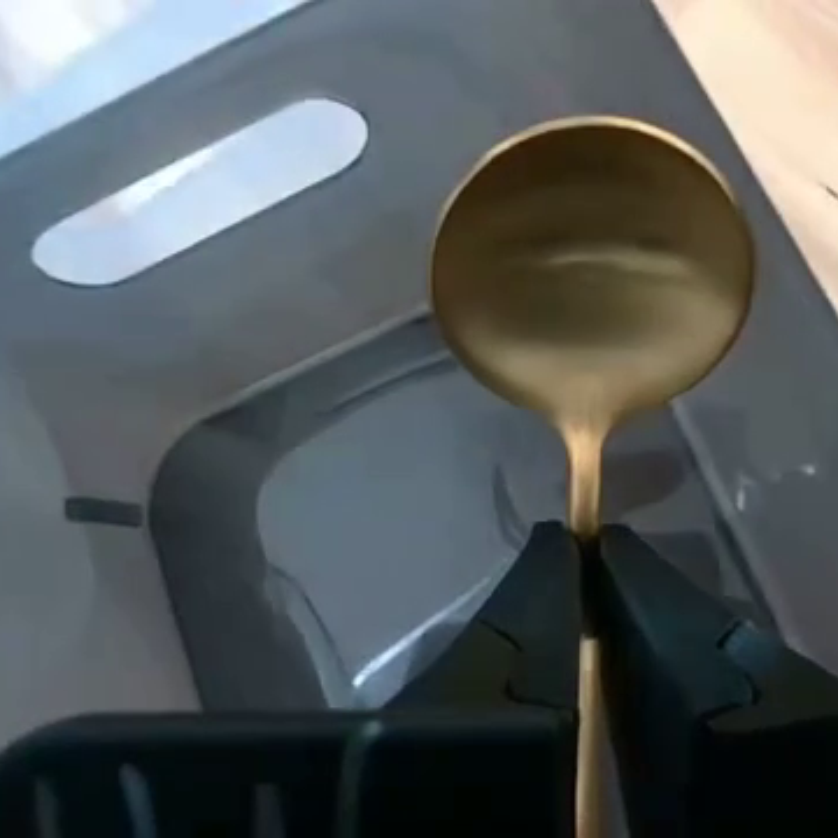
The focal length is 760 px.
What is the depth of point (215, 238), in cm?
19.7
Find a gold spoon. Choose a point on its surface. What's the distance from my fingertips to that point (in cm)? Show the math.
Where the fingertips would meet: at (597, 551), depth ≈ 10.9 cm
Gold spoon: at (592, 268), depth ≈ 9.4 cm
Ahead = object depth - fingertip depth = 9.4 - 10.9 = -1.5 cm
Right of the fingertips ≈ -0.2 cm
Down from the fingertips ≈ -3.8 cm
Distance = √(ahead² + right² + down²) = √((-1.5)² + (-0.2)² + (-3.8)²) = 4.1 cm
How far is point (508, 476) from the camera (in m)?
0.168
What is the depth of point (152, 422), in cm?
18.8
